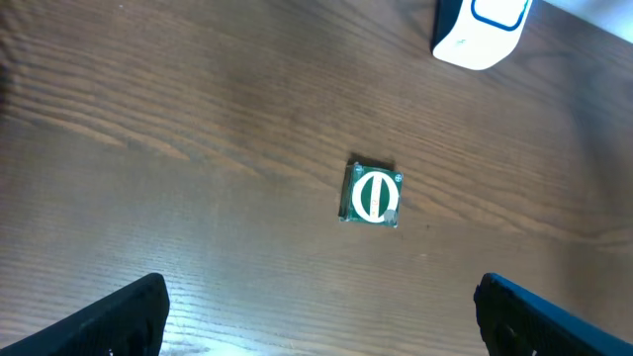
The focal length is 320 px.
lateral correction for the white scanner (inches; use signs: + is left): -7
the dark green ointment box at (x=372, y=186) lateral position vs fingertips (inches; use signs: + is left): -2
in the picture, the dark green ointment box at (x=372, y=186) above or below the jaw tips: above
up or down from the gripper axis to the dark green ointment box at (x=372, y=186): down
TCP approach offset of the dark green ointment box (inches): 10
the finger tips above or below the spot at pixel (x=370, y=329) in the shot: above
